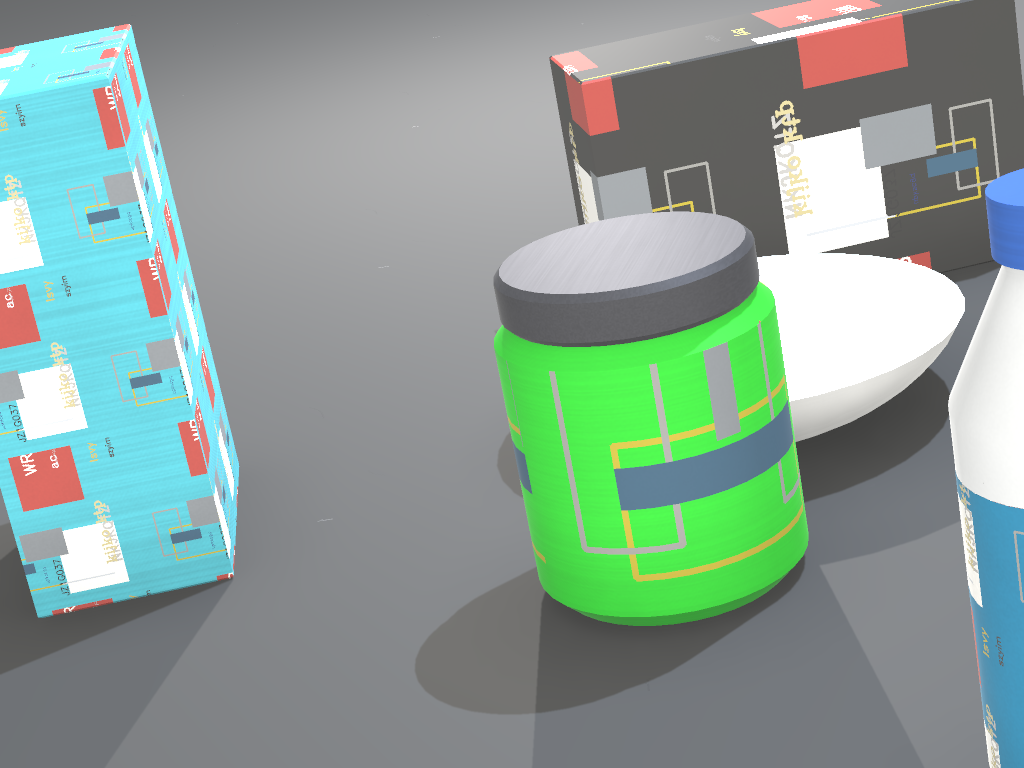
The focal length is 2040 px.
The camera's distance to the jar located at x=650, y=417 comes out to fifty-four centimetres.
The range from the camera to the box located at x=102, y=340 is sixty-two centimetres.
Along the camera's viewing axis, the point at x=629, y=254 is fifty-six centimetres out.
From the lens, the point at x=837, y=605 is about fifty-six centimetres away.
The 3D distance between the jar located at x=650, y=417 and the point at x=261, y=84 comes to ninety-six centimetres.
The estimated depth of the point at x=261, y=84 from the camera is one hundred forty-four centimetres.
